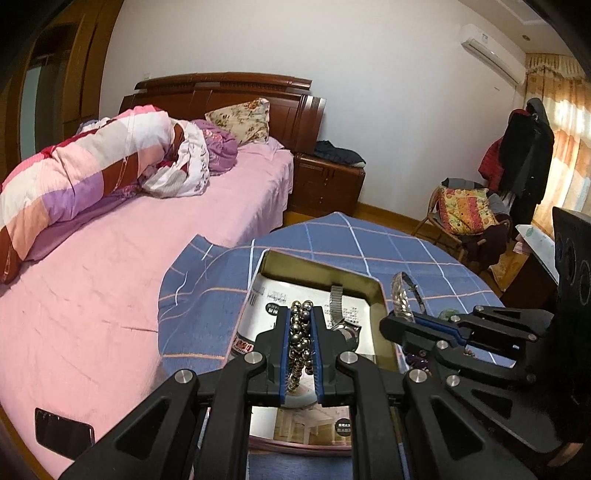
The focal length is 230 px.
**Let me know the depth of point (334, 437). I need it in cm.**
About 14.6 centimetres

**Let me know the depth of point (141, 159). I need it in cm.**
About 60.7 centimetres

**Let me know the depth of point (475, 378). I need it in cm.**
About 7.5 centimetres

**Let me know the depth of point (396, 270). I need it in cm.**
About 37.3 centimetres

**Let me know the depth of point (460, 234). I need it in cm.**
About 116.6 centimetres

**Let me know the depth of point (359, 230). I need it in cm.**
About 44.6 centimetres

